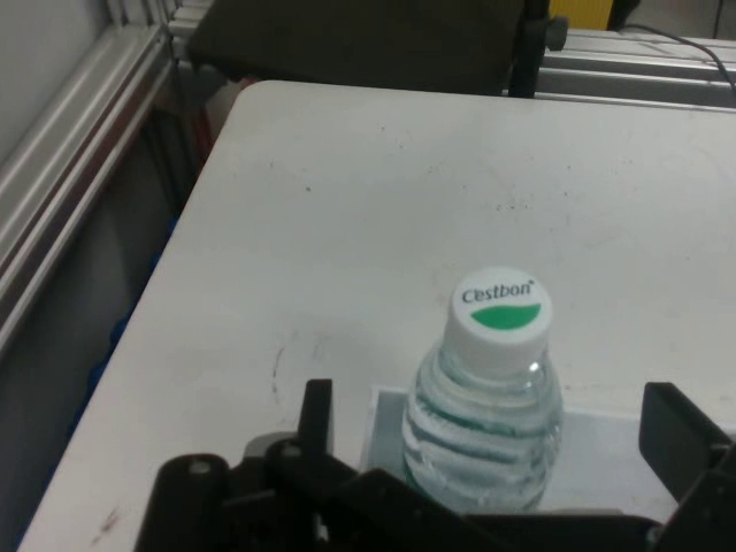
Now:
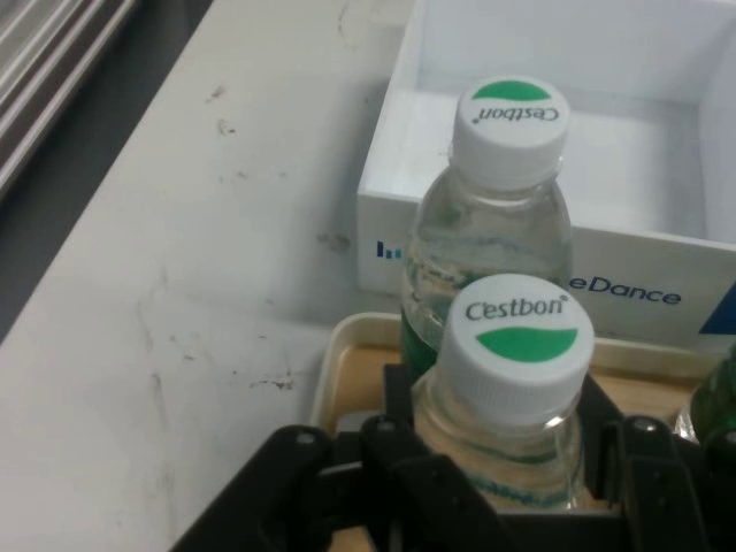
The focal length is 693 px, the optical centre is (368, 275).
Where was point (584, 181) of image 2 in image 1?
out of view
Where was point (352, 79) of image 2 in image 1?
hidden
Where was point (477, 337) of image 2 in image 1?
moved
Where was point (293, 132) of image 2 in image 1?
out of view
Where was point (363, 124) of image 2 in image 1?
out of view
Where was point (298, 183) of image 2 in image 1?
out of view
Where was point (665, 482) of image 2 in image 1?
on the gripper
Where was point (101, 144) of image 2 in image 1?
[9, 431]
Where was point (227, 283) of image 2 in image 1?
out of view
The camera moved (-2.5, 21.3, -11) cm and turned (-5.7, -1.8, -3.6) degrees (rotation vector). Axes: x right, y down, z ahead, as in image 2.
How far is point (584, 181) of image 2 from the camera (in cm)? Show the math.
Match in image 1: out of view, so can't triangulate
Depth by eye: about 43.9 cm
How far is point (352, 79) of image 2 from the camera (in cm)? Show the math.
Match in image 1: hidden, so can't triangulate
Depth by eye: about 50.2 cm
